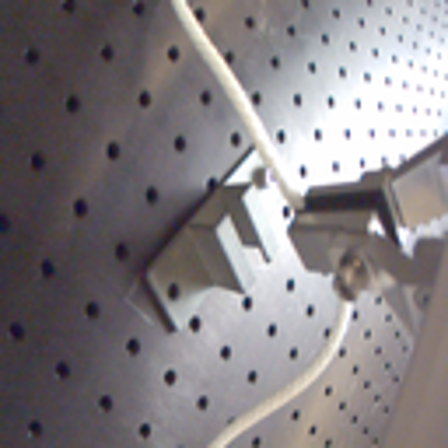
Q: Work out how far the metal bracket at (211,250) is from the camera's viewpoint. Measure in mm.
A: 174
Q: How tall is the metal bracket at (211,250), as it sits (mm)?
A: 29
